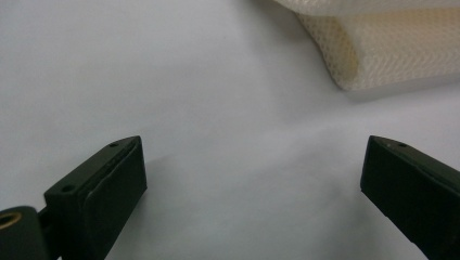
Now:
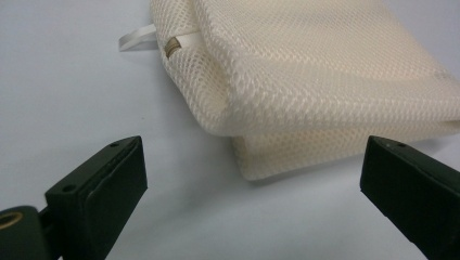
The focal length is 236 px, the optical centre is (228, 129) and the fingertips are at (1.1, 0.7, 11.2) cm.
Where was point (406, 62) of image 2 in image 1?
out of view
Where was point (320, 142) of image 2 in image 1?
[440, 43]
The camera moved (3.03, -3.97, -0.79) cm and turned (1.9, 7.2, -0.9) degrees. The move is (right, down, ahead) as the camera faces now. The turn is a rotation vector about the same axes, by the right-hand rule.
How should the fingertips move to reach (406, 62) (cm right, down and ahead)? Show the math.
Same point in image 1: out of view, so can't triangulate
Depth by eye ≈ 17.5 cm
Right of the camera ≈ 13.3 cm
Down from the camera ≈ -5.1 cm
From the fingertips = (right, down, depth) − fingertips = (13.3, -5.1, 17.5) − (1.1, 0.7, 11.2) = (12.2, -5.8, 6.3) cm
Between the fingers? no
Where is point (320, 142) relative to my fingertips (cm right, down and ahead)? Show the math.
Same point in image 1: (440, 43)
Lens distortion: small
Without the rotation = (440, 43) rotated by (-1.9, -7.2, 0.9) degrees = (391, 62)
Parallax in y = 62 − 142 = -80 px
Pixels from centre = 62 − 129 = -67 px
Depth = (focal length × move down − pixels from centre × move ahead) ÷ parallax = (236 × (-3.97) − (-67) × (-0.79)) ÷ (-80) = (-936.92 − 52.93) ÷ (-80) = -989.85 ÷ (-80) = 12.4 cm
Right of the camera = (x − centre x) × depth ÷ focal length = (320 − 228) × 12.4 ÷ 236 = 4.8 cm
Down from the camera = (y − centre y) × depth ÷ focal length = (142 − 129) × 12.4 ÷ 236 = 0.7 cm
From the fingertips = (right, down, depth) − fingertips = (4.8, 0.7, 12.4) − (1.1, 0.7, 11.2) = (3.7, 0.0, 1.2) cm
Between the fingers? maybe
